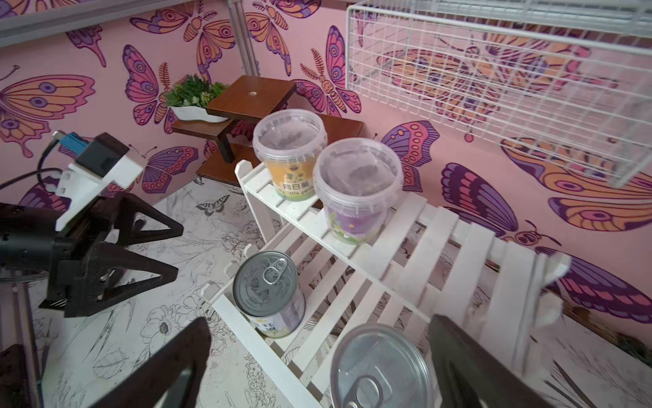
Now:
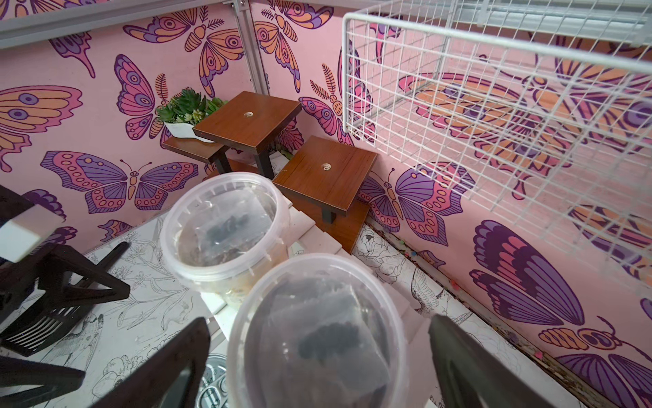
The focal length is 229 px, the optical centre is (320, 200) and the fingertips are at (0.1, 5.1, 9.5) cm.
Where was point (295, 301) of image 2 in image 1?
[344, 158]
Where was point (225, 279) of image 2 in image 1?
[299, 158]
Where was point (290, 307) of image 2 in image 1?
[341, 161]
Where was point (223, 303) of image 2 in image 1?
[281, 199]
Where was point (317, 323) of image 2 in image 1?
[356, 166]
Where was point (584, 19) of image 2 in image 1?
[492, 7]
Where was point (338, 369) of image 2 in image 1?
[370, 180]
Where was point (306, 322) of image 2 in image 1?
[351, 166]
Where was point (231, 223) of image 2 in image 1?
[291, 136]
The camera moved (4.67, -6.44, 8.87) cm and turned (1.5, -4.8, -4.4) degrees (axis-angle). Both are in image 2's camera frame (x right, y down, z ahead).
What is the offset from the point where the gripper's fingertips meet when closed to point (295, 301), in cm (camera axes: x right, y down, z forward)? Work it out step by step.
In image 1: (344, 158)
Lens distortion: small, but non-square pixels can throw off triangulation
Depth by eye ≈ 9.8 cm
Right of the camera ≈ -1.1 cm
Down from the camera ≈ 4.0 cm
From the fingertips = (right, down, depth) − fingertips = (-1.1, 4.0, 9.8) − (0.1, 5.1, 9.5) = (-1.2, -1.1, 0.3) cm
Between the fingers? maybe
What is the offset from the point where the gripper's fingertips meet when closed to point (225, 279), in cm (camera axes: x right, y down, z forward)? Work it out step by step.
In image 1: (299, 158)
Lens distortion: small, but non-square pixels can throw off triangulation
Depth by eye ≈ 10.8 cm
Right of the camera ≈ -4.5 cm
Down from the camera ≈ 3.5 cm
From the fingertips = (right, down, depth) − fingertips = (-4.5, 3.5, 10.8) − (0.1, 5.1, 9.5) = (-4.6, -1.6, 1.3) cm
Between the fingers? no
